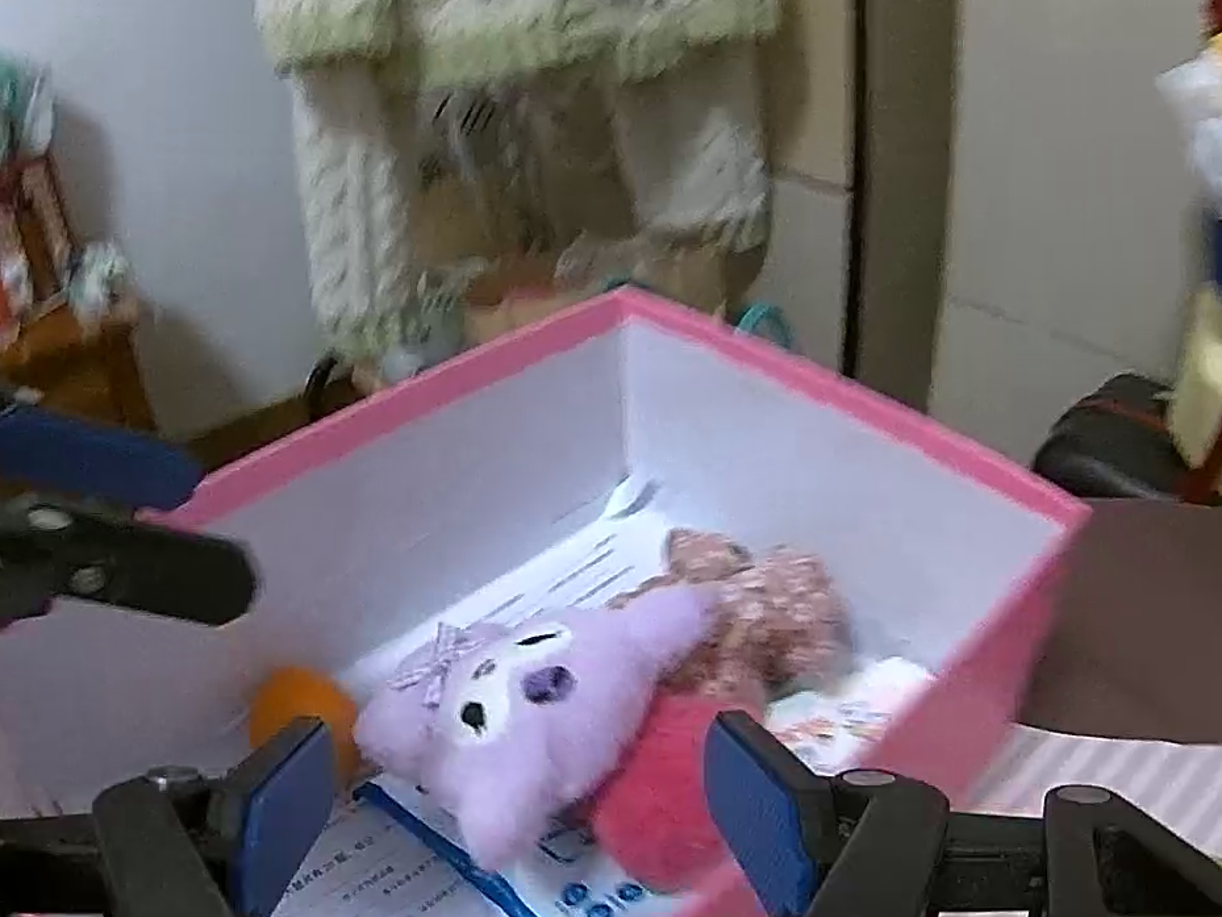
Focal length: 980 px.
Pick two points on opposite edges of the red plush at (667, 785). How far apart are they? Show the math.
Actual size ≈ 5.7 cm
Endpoints: (642, 883), (691, 695)
Size in the image = √((691 - 642)² + (883 - 695)²) = 194 px
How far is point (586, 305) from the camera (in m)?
0.376
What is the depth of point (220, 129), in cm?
139.4
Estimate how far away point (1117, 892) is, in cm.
7.5
